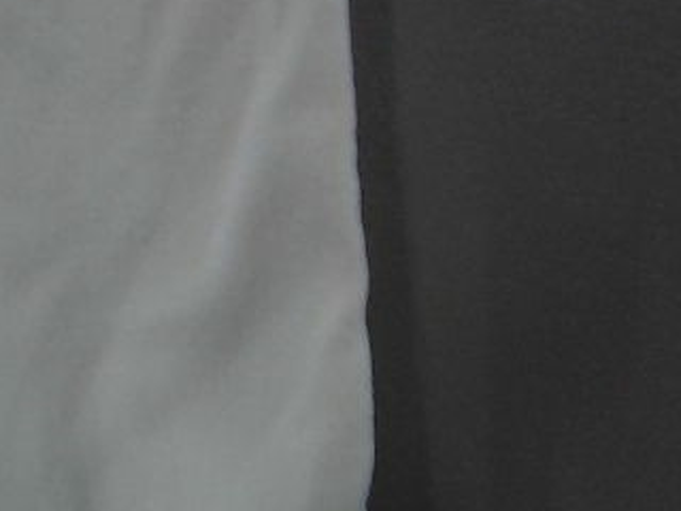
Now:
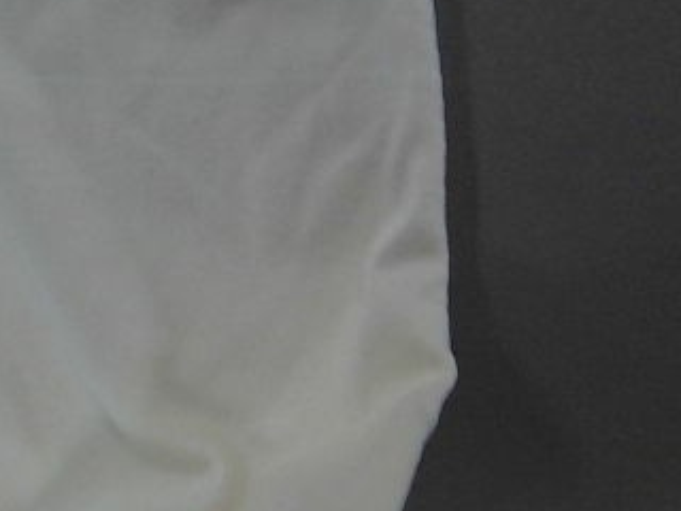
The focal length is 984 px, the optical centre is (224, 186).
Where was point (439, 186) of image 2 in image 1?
[336, 4]
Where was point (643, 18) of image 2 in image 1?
out of view
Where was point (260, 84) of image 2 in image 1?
out of view
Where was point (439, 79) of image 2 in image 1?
out of view
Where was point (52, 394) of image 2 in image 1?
out of view
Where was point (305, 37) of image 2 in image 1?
out of view
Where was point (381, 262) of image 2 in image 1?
[260, 106]
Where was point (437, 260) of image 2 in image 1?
[332, 103]
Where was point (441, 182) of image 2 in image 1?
out of view
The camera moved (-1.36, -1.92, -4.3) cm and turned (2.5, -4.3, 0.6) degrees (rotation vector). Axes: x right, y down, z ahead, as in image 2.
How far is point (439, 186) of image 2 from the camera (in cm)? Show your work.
In image 1: (336, 4)
Lens distortion: small
With the camera's turn undone = (336, 4) rotated by (-2.5, 4.3, -0.6) degrees = (409, 45)
Shift in y = 45 - 186 = -141 px
Pixels from centre = 45 - 186 = -141 px
Depth = (focal length · move down - pixels from centre · move ahead) / shift = (984 · (-1.92) - (-141) · (-4.3)) / (-141) = (-1889.28 - 606.3) / (-141) = -2495.58 / (-141) = 17.7 cm
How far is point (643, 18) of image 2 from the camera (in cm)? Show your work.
In image 1: out of view, so can't triangulate
Depth ≈ 16.8 cm
